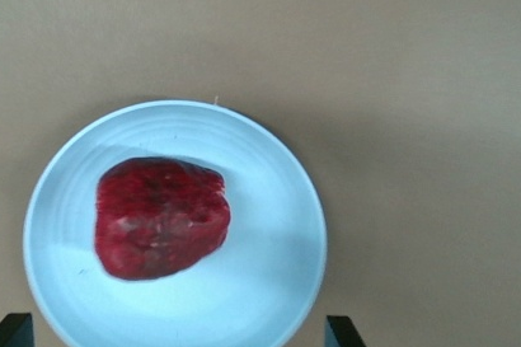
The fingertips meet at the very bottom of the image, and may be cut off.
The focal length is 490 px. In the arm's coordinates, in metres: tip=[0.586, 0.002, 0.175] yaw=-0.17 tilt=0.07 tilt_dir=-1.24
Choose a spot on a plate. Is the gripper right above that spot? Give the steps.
Plate: at (201, 324)
Going straight down, the gripper lands at: (185, 238)
Error right in the picture ≈ 0.008 m
Error up in the picture ≈ -0.087 m
Picture right, in the arm's axes = (cos(yaw), sin(yaw)) = (cos(-0.17), sin(-0.17)) = (0.986, -0.169)
Picture up, in the arm's axes = (-sin(yaw), cos(yaw)) = (0.169, 0.986)
Move = error right × picture right + error up × picture up = 0.008 × (0.986, -0.169) + (-0.087) × (0.169, 0.986) = (-0.007, -0.087) m
Target = tip + move = (0.586, 0.002) + (-0.007, -0.087) = (0.579, -0.085) m
Length of the move = √((-0.007)² + (-0.087)²) = 0.087 m
Lined up (within 0.02 m)? 0.087 ≥ 0.02, so no
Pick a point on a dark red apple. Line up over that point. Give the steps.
Dark red apple: at (162, 209)
Going straight down, the gripper lands at: (185, 238)
Error right in the picture ≈ -0.012 m
Error up in the picture ≈ 0.018 m
Picture right, in the arm's axes = (cos(yaw), sin(yaw)) = (cos(-0.17), sin(-0.17)) = (0.986, -0.169)
Picture up, in the arm's axes = (-sin(yaw), cos(yaw)) = (0.169, 0.986)
Move = error right × picture right + error up × picture up = -0.012 × (0.986, -0.169) + 0.018 × (0.169, 0.986) = (-0.009, 0.020) m
Target = tip + move = (0.586, 0.002) + (-0.009, 0.020) = (0.577, 0.022) m
Length of the move = √((-0.009)² + 0.020²) = 0.022 m
Already lined up (within 0.02 m)? 0.022 ≥ 0.02, so no
